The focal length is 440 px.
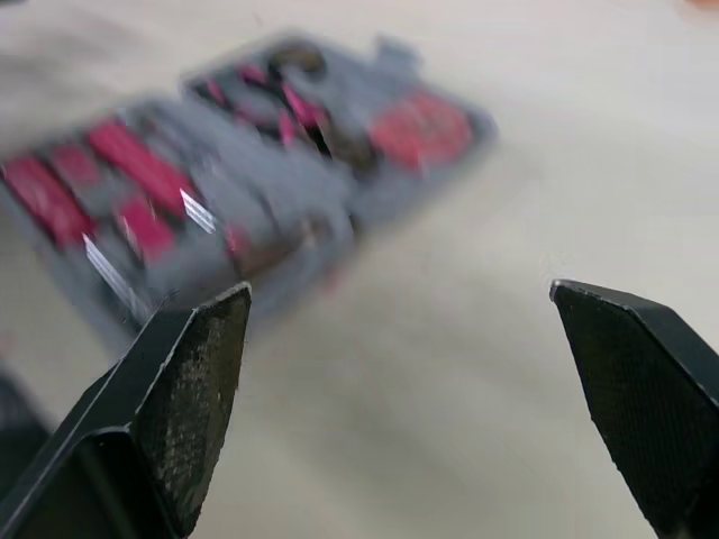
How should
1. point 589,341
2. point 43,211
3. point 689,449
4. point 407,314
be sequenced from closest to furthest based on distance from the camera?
point 689,449, point 589,341, point 407,314, point 43,211

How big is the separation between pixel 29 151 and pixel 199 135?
103mm

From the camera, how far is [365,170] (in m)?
0.251

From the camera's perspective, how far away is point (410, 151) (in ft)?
0.833

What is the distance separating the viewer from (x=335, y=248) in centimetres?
21.1

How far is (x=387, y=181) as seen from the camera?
0.248 meters

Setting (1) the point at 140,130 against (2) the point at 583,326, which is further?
(1) the point at 140,130

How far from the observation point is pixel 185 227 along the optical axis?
0.223 meters

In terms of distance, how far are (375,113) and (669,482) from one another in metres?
0.263

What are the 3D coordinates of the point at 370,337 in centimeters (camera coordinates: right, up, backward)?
(0.4, -2.8, -19.3)

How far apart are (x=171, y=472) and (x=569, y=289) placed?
3.29 inches

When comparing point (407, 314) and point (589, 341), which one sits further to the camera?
point (407, 314)

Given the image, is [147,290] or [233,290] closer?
[233,290]

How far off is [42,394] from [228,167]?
14.5 cm

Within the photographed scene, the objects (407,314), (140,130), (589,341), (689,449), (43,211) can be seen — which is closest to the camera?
(689,449)

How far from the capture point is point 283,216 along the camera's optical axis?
0.751ft

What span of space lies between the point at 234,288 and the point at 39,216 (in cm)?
19.9

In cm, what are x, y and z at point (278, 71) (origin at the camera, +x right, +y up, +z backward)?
(-6.1, 14.9, -31.9)

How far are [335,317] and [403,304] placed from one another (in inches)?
1.27

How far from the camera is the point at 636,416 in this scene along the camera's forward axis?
0.072 m

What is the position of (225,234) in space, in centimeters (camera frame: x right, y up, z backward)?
(-6.8, 2.0, -22.0)

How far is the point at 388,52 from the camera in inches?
12.19

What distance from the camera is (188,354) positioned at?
0.221 feet
